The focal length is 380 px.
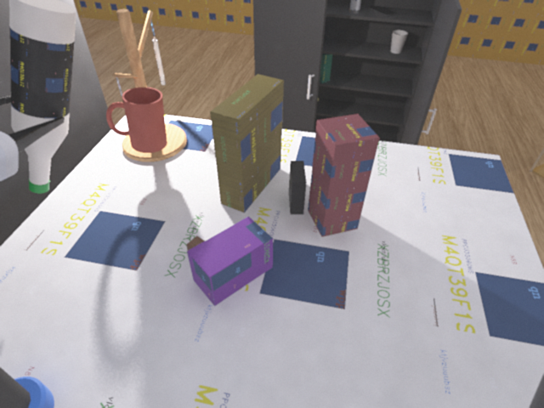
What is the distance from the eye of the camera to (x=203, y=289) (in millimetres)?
606

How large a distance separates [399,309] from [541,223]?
1.732 metres

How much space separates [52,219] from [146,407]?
43.1 cm

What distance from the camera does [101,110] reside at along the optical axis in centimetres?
103.7

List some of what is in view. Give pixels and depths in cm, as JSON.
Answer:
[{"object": "box", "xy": [297, 187], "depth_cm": 70.2}, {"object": "bottle", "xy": [41, 76], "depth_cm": 51.7}, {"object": "mug", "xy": [142, 119], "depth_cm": 72.4}]

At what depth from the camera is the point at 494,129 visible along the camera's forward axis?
99.17 inches

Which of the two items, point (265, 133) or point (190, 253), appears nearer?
point (190, 253)

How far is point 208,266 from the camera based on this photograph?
560 millimetres

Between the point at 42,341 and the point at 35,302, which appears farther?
the point at 35,302

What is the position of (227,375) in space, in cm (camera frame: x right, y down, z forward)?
(-6.2, 23.7, 52.2)

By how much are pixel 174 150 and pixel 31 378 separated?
0.537m

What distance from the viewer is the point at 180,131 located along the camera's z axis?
94.2 centimetres

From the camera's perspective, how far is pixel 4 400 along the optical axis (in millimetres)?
419

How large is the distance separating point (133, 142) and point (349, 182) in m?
0.443

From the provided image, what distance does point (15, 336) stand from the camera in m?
0.560

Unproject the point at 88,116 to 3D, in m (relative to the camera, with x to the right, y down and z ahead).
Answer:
(-0.481, -0.229, 0.989)

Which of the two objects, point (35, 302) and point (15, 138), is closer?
point (15, 138)

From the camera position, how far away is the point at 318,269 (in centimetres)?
65.4
